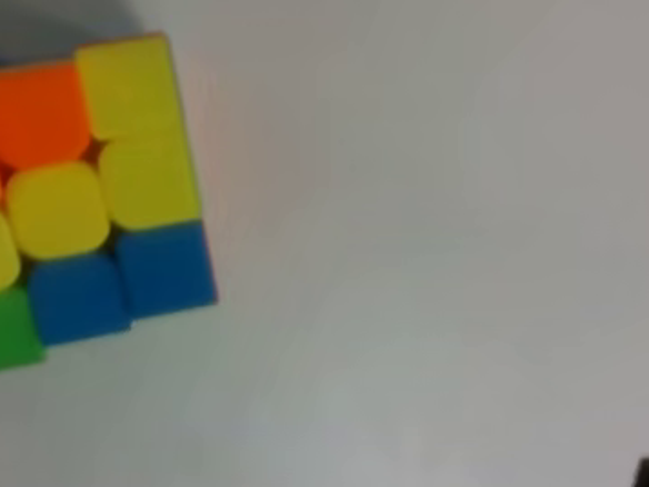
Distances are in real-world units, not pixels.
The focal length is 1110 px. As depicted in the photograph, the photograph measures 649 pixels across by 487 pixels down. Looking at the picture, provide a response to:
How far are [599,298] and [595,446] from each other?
0.043m

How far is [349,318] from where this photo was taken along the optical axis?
0.292 meters

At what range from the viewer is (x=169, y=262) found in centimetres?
21.9

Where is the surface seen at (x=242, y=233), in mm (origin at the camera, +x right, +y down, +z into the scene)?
(-20, -3, 279)

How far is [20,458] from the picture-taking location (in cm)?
27.9

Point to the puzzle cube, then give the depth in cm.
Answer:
(53, 204), 21.1 cm

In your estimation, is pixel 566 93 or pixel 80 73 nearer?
pixel 80 73

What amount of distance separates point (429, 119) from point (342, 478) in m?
0.099

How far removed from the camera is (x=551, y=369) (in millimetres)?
309

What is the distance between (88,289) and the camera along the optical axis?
0.711 ft

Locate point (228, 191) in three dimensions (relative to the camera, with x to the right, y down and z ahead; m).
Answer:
(-0.024, -0.013, 0.276)

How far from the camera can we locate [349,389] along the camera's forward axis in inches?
11.68

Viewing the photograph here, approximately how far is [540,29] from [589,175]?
4.0 cm

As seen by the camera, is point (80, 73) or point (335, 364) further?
point (335, 364)

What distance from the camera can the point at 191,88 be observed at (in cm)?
26.7

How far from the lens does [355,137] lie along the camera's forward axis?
28.0 cm

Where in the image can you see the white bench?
(468, 204)

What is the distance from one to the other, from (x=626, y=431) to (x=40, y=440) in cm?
16.2
